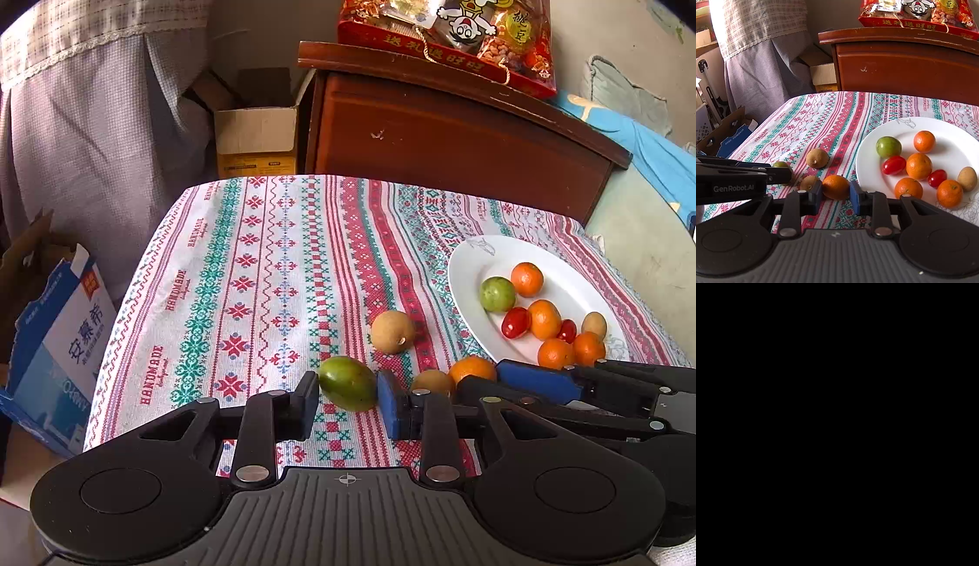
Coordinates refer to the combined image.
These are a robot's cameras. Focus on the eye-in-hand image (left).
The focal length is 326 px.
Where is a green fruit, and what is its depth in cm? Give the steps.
Pixel: (348, 383)
Edges: (344, 356), (349, 411)
Apparent span = √((349 - 344)² + (411 - 356)²) = 55 px
Physical span ≈ 2.7 cm
Distance from the camera = focal length × physical span / apparent span = 326 × 2.7 / 55 = 16.0 cm
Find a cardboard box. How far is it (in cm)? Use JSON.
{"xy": [257, 134], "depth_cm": 42.6}
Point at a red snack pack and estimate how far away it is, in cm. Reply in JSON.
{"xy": [453, 39], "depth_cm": 38.6}
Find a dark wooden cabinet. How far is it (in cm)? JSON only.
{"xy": [457, 129], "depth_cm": 32.8}
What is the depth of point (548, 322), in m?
0.221
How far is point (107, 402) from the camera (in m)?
0.142
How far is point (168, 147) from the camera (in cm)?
37.4
